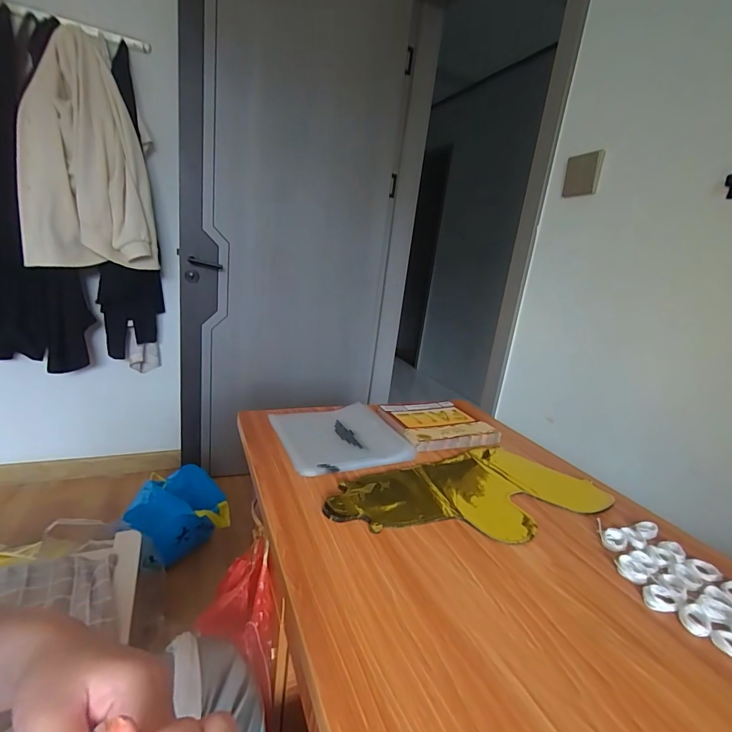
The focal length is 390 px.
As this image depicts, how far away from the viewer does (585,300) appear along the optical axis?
1019mm

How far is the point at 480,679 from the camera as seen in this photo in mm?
321

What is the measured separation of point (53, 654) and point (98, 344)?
60.11 inches

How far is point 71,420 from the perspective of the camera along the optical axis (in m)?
1.699

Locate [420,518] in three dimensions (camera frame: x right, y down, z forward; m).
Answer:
(0.072, 0.201, 0.508)

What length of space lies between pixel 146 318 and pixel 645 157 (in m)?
1.680

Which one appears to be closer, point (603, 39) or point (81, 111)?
point (603, 39)

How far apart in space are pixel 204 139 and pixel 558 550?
199.1 cm

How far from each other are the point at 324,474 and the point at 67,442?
5.553 ft

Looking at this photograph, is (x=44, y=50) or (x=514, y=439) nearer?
(x=514, y=439)

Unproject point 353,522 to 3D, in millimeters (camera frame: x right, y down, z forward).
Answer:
(-16, 197, 485)

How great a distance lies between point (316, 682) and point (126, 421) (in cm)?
182.5

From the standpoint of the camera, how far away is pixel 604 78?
0.829 m

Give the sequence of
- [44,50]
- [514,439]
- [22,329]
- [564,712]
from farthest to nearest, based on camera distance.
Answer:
1. [22,329]
2. [44,50]
3. [514,439]
4. [564,712]

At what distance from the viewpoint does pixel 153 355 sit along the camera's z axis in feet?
5.341

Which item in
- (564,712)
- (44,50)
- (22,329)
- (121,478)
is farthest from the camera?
(121,478)

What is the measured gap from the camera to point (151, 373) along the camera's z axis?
1.736 metres

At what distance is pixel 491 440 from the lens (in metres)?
0.750

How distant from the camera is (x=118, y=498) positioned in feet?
5.577

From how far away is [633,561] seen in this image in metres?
0.452

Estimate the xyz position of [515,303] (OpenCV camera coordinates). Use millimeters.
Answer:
(432, -181, 1111)

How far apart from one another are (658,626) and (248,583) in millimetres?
526

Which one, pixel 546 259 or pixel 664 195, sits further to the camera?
pixel 546 259
